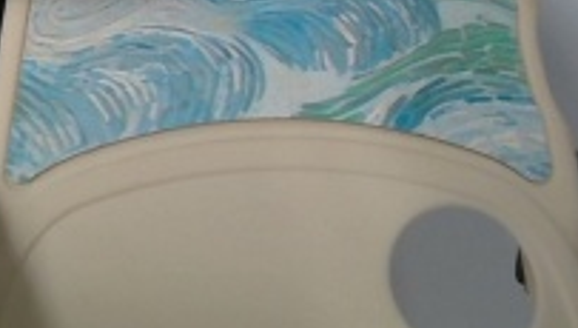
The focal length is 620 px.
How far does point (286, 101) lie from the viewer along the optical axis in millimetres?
81

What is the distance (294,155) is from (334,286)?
0.65 inches

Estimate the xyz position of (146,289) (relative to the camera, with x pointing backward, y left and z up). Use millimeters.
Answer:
(-74, 17, -15)

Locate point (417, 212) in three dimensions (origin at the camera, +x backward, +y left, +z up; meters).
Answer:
(-0.079, -0.015, -0.006)

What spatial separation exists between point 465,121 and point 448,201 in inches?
0.43

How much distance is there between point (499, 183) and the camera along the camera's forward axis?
80 millimetres

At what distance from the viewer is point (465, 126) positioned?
0.270ft

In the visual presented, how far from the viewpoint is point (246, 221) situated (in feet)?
0.253

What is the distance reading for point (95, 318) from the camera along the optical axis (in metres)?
0.073

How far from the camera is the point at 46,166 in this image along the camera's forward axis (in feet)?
0.250

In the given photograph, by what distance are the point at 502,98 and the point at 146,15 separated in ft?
0.158

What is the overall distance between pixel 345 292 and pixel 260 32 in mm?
35

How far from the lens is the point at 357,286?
0.076 m

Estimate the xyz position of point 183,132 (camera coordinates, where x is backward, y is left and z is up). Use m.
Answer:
(-0.079, 0.014, 0.004)

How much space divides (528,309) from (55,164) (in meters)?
0.059

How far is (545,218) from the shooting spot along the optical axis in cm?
7.9

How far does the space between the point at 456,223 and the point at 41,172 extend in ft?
0.170

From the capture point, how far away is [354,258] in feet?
0.253
